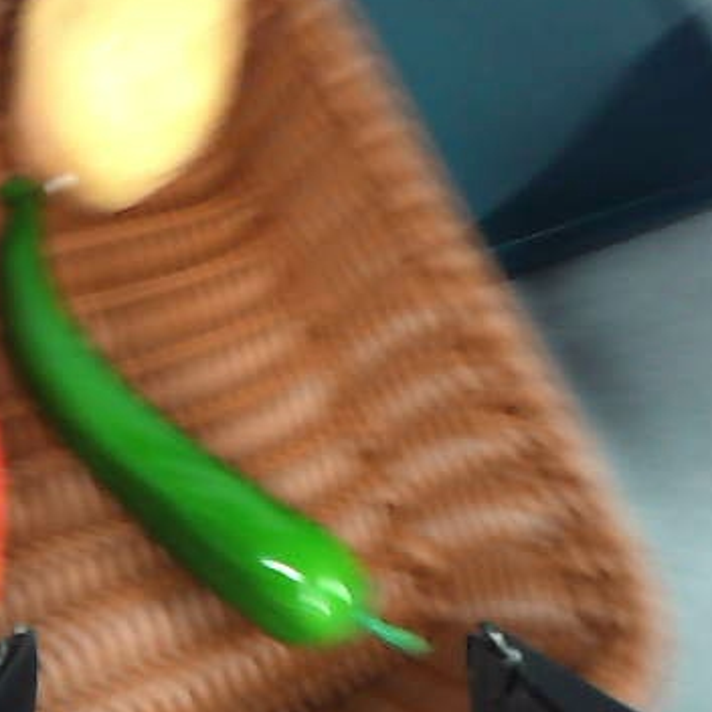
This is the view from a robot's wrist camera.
> Working up from the photo's lower edge, would the pepper near (181, 478) be met sooner than the pale potato?
[1] no [2] yes
2
> If you cropped rows off the bottom of the photo one at a time, which of the pale potato or the pepper near (181, 478) would disappear first?
[1] the pale potato [2] the pepper
2
> To move the pale potato away from the middle of the image, do I slide it right or left?
[1] left [2] right
1
